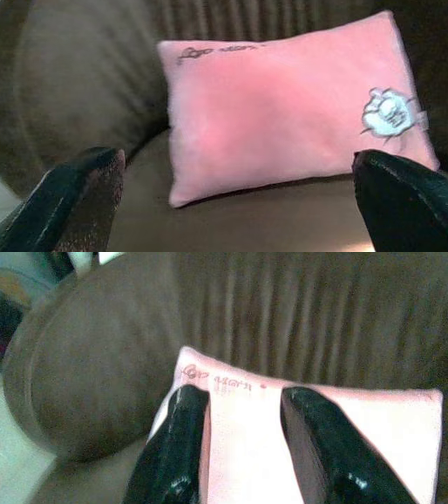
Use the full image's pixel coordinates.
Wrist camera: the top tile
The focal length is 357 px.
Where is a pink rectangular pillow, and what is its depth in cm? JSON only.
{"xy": [278, 109], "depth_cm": 49.1}
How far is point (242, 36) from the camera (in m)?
0.62
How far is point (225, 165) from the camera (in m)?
0.49
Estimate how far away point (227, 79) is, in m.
0.51
